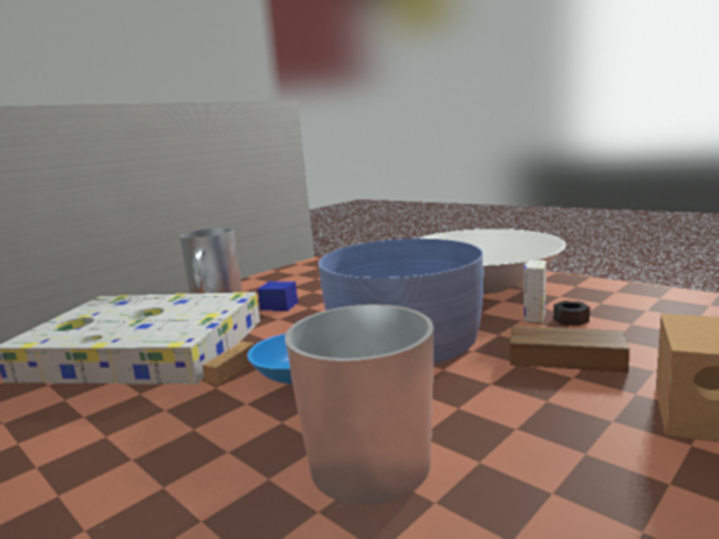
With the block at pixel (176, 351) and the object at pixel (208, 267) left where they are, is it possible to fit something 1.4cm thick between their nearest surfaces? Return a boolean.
True

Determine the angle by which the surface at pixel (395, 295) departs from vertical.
1°.

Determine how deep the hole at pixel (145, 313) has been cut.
1.0cm.

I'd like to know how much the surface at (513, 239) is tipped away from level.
45°.

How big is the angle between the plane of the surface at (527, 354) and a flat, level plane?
90°.

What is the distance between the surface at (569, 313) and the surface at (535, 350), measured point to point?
11.0cm.

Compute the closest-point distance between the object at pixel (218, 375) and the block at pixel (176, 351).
0.7cm.

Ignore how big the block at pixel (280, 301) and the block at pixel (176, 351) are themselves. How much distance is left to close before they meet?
3.7cm.

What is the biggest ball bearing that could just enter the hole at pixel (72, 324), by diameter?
4.3cm.

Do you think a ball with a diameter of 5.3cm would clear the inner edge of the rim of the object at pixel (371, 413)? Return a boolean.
True

